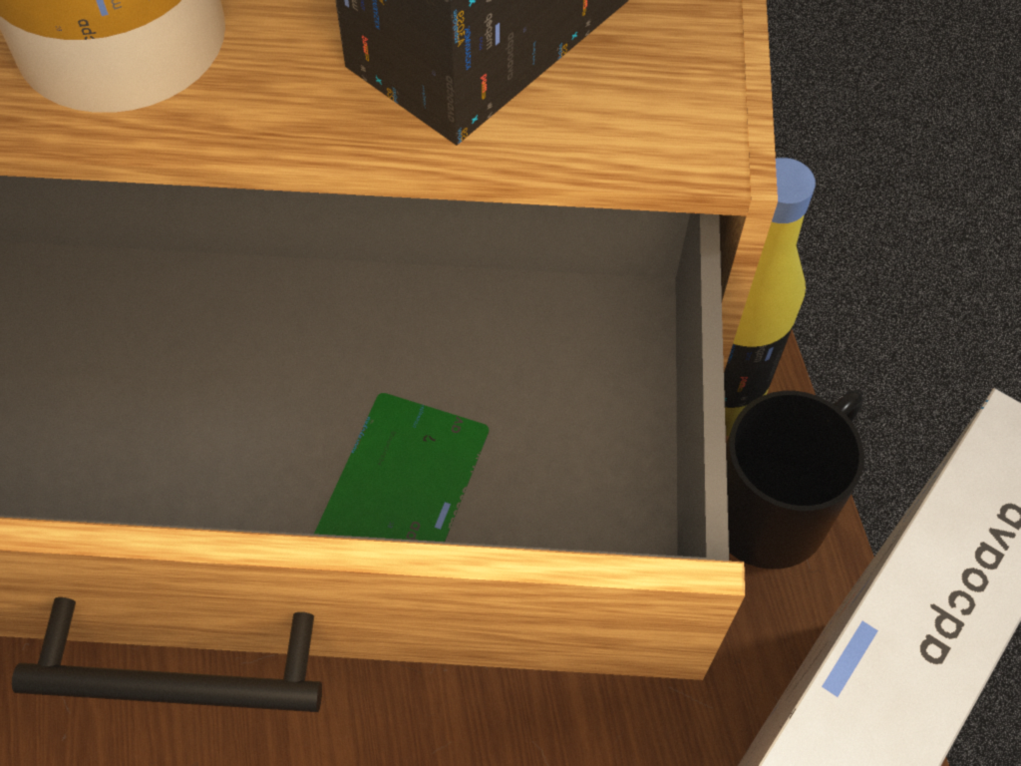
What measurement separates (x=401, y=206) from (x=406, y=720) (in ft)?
1.072

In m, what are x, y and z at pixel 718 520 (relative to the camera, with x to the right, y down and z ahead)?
(0.075, 0.050, 0.450)

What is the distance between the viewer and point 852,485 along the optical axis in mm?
711

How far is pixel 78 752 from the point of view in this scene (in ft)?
2.368

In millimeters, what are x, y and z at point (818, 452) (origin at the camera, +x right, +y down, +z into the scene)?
(193, 44, 780)

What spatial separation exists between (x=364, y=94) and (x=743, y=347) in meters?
0.312

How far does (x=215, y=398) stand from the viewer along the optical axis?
0.564 metres

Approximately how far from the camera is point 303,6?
0.533 metres

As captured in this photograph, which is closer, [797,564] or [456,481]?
[456,481]

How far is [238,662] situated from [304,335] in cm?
26.3

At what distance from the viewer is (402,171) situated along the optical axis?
0.489 m

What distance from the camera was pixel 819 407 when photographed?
0.744 m

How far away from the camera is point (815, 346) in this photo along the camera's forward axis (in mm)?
1640

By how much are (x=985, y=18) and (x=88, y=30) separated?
70.30 inches

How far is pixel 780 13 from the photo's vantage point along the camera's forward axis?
76.49 inches

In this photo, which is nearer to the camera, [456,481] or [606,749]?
[456,481]

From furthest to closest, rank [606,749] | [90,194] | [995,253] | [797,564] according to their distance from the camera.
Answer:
[995,253] > [797,564] > [606,749] > [90,194]
